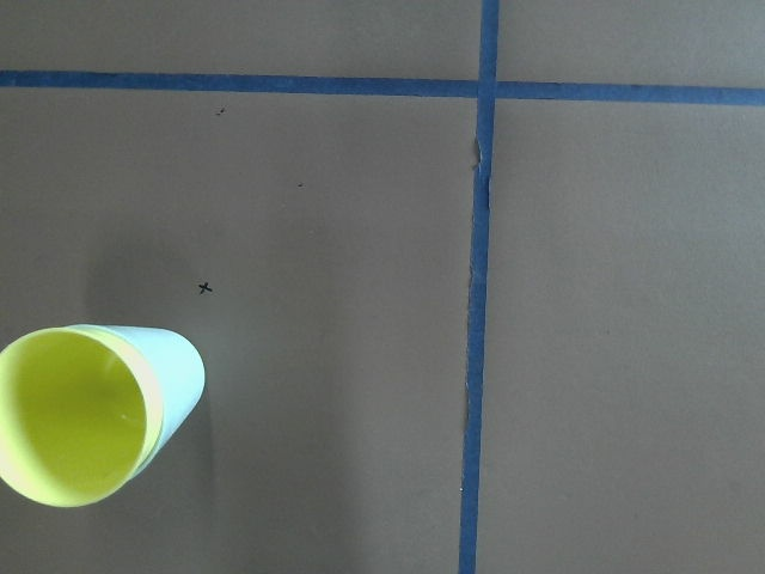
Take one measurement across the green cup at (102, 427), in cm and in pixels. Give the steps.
True span ≈ 7.7 cm
Endpoints: (102, 325), (102, 500)
Apparent span = 500 − 325 = 175 px
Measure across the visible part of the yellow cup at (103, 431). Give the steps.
True span ≈ 7.7 cm
Endpoints: (103, 325), (103, 499)
Apparent span = 499 − 325 = 174 px
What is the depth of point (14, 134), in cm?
33.5
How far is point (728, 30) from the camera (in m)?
0.326
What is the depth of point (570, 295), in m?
0.332
